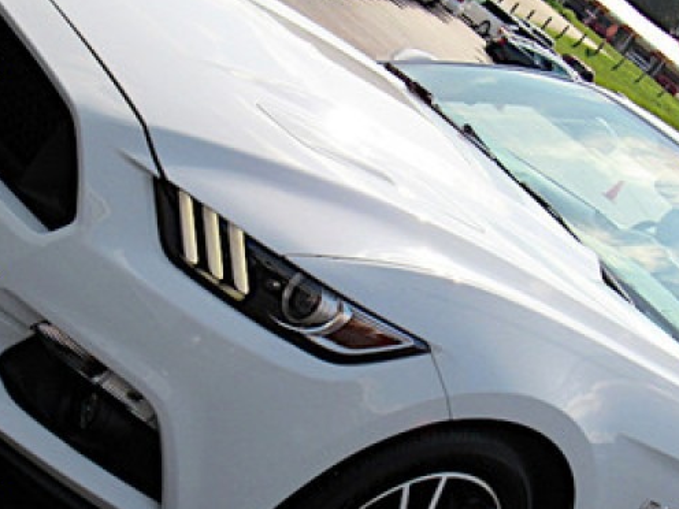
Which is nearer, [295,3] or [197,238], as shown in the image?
[197,238]

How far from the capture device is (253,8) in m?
3.69

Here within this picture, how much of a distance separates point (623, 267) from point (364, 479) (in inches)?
52.2

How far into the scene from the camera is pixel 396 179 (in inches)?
110

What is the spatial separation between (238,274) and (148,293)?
0.58 feet

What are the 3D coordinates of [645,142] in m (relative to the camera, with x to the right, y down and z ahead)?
(1.14, -0.42, 4.49)

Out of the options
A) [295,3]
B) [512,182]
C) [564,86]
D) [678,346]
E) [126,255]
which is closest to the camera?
[126,255]

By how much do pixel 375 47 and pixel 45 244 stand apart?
11.7 m

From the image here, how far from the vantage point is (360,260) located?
2.44 metres

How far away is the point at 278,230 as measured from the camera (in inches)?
94.5

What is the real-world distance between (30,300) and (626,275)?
1.73 meters

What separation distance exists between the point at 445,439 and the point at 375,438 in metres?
0.17

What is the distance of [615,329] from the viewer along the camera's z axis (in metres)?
2.82

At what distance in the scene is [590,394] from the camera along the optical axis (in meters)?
2.66

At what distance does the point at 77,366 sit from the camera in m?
2.44

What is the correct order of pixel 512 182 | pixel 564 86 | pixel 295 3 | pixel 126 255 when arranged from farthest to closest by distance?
pixel 295 3, pixel 564 86, pixel 512 182, pixel 126 255

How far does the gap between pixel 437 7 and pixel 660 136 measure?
25.0 meters

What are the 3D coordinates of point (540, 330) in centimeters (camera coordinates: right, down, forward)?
(44, 17, 261)

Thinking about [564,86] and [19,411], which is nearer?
[19,411]

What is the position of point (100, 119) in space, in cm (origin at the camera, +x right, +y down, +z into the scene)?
(-47, -27, 246)

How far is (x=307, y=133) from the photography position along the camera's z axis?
275 centimetres

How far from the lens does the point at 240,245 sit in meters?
2.38

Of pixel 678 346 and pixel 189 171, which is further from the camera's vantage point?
pixel 678 346
